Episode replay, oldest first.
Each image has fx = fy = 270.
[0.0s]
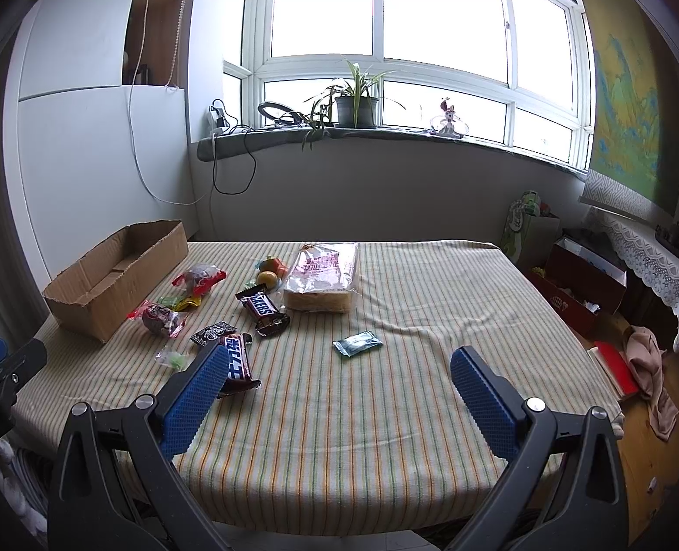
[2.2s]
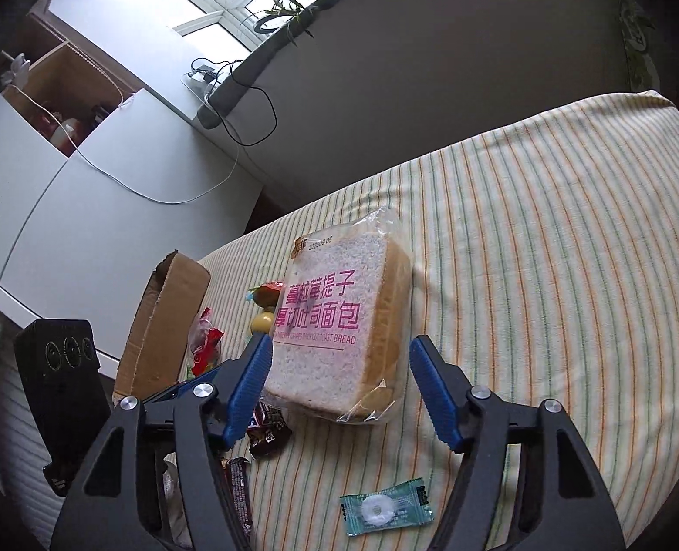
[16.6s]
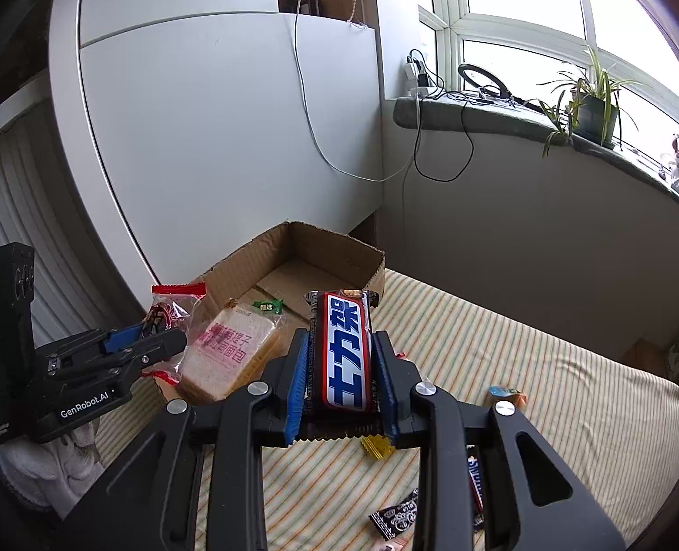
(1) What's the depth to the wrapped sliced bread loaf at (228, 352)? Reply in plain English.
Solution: Estimated at 22.4 cm.
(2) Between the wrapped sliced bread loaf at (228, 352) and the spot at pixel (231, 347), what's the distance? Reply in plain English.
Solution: About 0.6 cm, straight-line.
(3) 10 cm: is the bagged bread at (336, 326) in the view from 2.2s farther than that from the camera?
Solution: yes
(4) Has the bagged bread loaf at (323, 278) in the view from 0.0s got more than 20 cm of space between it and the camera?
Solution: yes
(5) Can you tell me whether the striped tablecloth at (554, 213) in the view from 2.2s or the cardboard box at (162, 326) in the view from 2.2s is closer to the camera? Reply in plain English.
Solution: Closer: the striped tablecloth
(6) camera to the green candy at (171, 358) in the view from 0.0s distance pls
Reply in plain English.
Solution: It's about 22.8 cm away.
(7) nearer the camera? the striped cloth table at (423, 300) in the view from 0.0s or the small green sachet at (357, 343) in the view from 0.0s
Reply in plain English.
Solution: The small green sachet is closest.
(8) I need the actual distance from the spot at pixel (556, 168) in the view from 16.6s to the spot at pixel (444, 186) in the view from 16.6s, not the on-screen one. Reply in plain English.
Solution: Looks like 29.2 cm.
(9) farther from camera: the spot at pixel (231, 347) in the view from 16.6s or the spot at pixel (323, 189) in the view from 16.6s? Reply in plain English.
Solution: My answer is the spot at pixel (323, 189) in the view from 16.6s.
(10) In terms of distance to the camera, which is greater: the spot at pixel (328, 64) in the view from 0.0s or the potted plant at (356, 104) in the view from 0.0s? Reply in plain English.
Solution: the spot at pixel (328, 64) in the view from 0.0s
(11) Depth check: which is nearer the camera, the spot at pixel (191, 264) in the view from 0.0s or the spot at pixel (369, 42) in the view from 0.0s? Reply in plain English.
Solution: Closer: the spot at pixel (191, 264) in the view from 0.0s
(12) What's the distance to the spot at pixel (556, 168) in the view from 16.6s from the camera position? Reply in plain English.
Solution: I'd estimate 39.9 cm.
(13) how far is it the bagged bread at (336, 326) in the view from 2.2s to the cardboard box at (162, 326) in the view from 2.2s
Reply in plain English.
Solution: Looks like 27.5 cm.
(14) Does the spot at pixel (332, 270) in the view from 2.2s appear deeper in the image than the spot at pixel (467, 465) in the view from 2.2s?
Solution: yes
